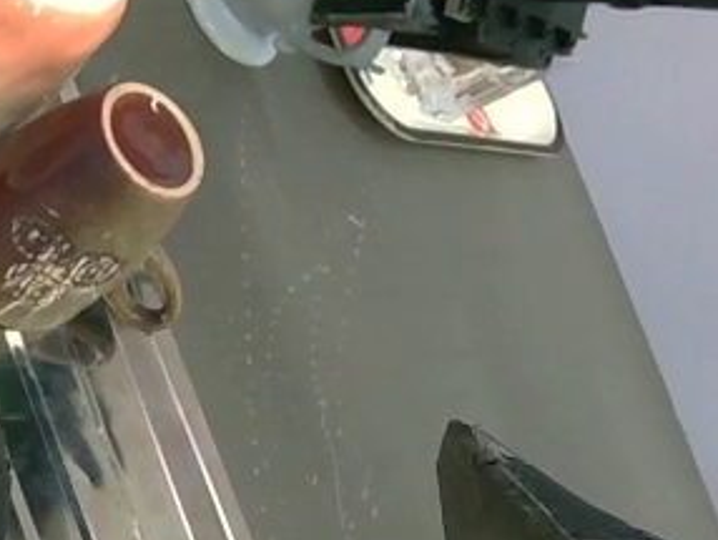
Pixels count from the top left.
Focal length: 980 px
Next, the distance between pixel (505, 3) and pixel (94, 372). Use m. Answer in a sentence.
The distance of pixel (505, 3) from pixel (94, 372) is about 0.217 m.
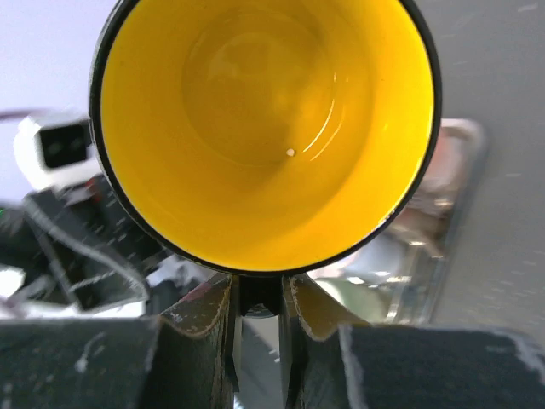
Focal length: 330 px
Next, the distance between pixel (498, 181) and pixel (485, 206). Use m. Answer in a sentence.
The distance of pixel (498, 181) from pixel (485, 206) is about 0.033 m.
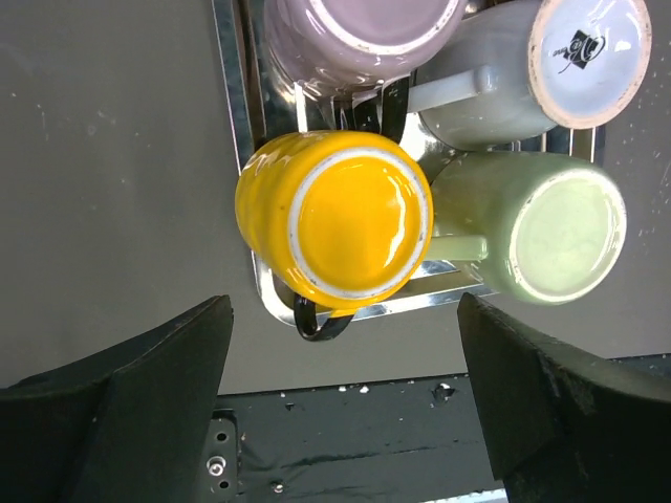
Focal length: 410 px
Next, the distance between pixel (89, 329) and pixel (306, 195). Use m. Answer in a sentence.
The distance of pixel (89, 329) from pixel (306, 195) is about 0.185 m.
